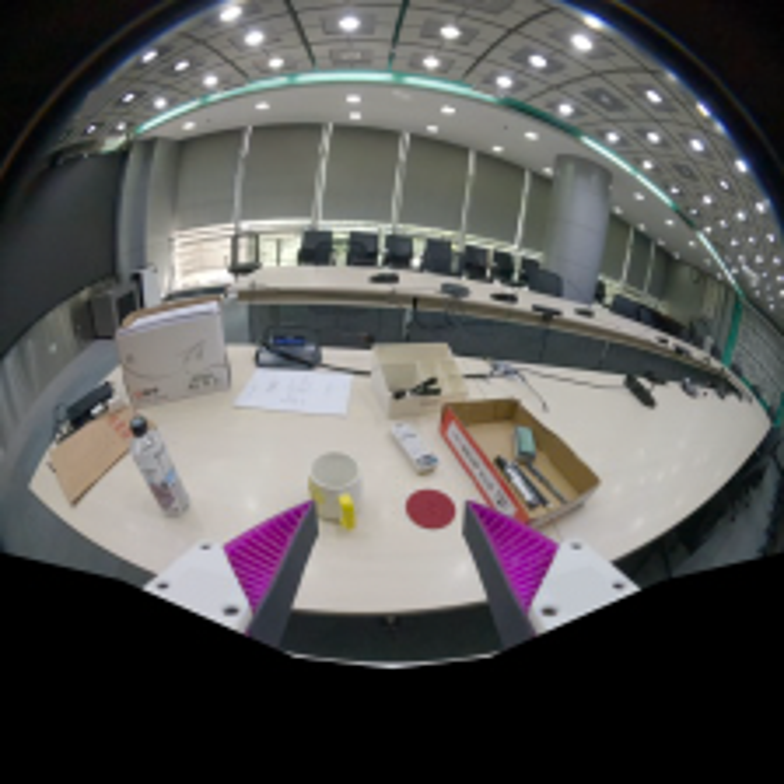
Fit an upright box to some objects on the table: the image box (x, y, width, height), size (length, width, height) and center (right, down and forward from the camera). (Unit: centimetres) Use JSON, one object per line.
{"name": "white mug", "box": [308, 452, 52, 76], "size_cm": [11.3, 7.7, 8.5], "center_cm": [-9.1, 16.8, 47.0]}

